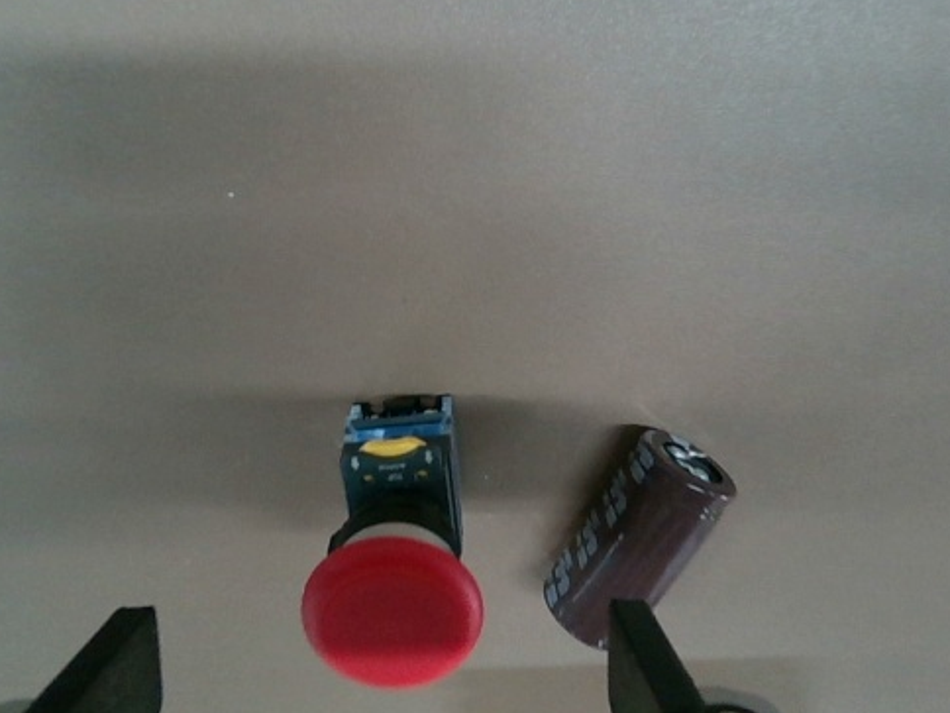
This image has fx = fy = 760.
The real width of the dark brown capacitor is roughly 0.03 meters.
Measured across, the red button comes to 0.04 meters.
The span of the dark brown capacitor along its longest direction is 0.07 meters.
